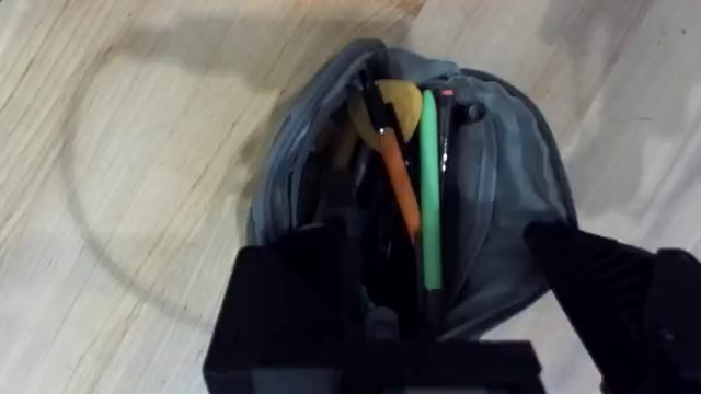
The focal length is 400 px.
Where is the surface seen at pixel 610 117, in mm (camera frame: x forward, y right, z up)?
(283, 187, 59)

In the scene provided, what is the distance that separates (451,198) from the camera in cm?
23.1

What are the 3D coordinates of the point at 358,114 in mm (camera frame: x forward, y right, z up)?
(224, 6, 49)

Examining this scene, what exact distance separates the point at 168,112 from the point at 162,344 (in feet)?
0.476

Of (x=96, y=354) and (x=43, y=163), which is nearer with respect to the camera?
(x=43, y=163)

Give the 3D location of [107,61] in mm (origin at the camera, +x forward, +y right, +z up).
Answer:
(223, -134, 78)

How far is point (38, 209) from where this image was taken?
0.228 m

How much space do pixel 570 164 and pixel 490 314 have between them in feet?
0.489

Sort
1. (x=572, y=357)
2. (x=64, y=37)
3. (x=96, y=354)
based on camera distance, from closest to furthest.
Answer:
(x=64, y=37), (x=96, y=354), (x=572, y=357)

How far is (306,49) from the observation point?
240 mm

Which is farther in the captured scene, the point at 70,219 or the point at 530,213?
the point at 70,219

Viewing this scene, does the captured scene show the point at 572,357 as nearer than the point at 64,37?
No

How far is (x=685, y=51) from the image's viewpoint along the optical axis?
0.285 m

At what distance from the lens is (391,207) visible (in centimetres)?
23.4

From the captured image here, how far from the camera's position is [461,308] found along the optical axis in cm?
21.4

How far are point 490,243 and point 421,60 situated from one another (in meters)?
0.105

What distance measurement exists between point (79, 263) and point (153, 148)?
8.2 cm

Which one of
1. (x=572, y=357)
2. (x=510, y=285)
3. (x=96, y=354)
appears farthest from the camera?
(x=572, y=357)

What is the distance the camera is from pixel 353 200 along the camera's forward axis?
212 mm

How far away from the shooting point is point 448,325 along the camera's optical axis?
0.703ft

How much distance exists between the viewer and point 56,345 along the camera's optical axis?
0.795 ft

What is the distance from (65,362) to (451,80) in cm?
28.6

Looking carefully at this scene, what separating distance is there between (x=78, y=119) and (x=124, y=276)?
0.311 ft
